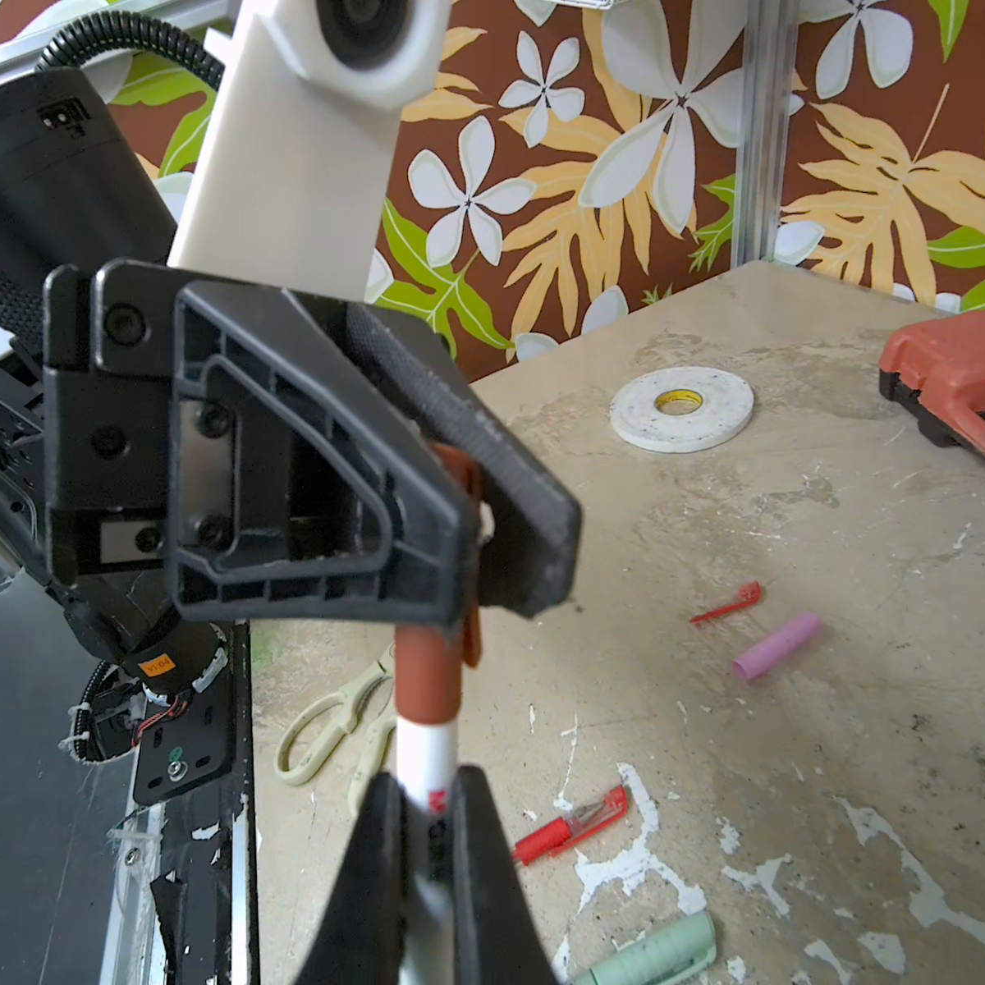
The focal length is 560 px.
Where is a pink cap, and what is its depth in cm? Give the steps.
Position in the image: (802, 627)
Edges: (737, 675), (819, 617)
Span in pixels = sqrt((819 - 737)^2 + (675 - 617)^2) = 100 px
Real span: about 6.2 cm
Depth = focal length * real span / span in pixels = 560 * 6.2 / 100 = 34.7 cm
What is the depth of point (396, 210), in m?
0.611
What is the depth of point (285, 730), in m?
0.400
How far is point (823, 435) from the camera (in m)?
0.456
